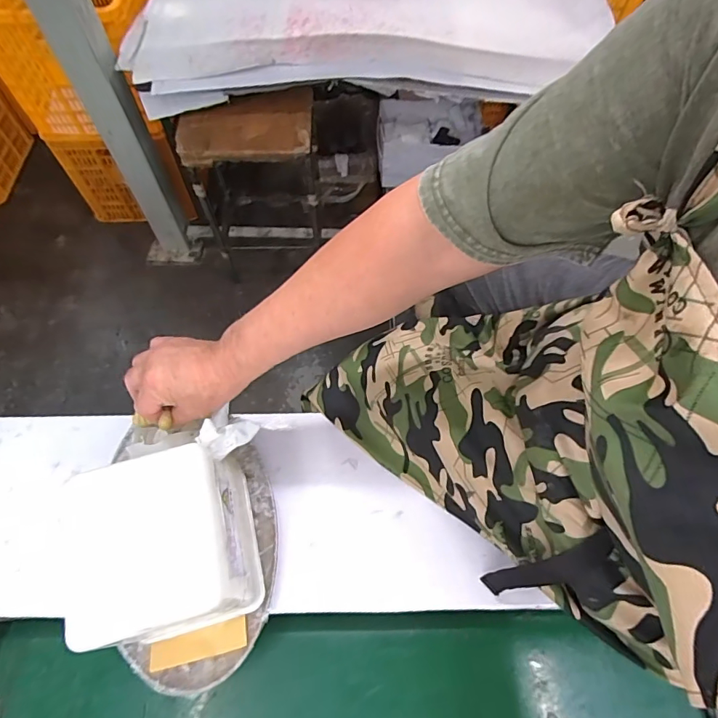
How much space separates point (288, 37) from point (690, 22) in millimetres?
1138

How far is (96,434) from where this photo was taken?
628 millimetres

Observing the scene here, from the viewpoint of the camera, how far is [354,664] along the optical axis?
55.3 centimetres

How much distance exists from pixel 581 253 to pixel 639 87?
0.473ft

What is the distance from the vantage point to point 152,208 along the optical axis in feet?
5.31

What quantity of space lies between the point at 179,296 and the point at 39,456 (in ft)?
3.35

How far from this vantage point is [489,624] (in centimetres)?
57.4

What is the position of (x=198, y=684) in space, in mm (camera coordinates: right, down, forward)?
(-169, 342, 486)

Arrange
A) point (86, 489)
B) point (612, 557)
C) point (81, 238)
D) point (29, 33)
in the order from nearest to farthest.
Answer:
point (612, 557) → point (86, 489) → point (29, 33) → point (81, 238)

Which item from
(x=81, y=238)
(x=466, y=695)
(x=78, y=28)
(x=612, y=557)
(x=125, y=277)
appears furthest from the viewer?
(x=81, y=238)

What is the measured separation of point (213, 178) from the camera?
148.7 centimetres

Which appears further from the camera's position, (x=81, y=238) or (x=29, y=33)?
(x=81, y=238)

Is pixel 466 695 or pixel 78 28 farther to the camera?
pixel 78 28

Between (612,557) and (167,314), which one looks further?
(167,314)

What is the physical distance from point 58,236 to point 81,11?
94.9 centimetres

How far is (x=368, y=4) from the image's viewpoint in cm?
112.5

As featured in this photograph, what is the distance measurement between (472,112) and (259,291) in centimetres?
89.6

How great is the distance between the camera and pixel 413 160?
1.34m

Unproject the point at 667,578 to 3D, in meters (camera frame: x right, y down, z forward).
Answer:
(0.139, 0.099, 0.209)

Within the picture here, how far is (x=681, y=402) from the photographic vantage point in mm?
206

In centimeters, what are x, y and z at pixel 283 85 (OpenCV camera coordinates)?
(-17.5, -62.9, 106.5)

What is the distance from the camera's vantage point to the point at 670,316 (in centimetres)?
22.2

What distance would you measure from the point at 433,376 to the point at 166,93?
39.35 inches
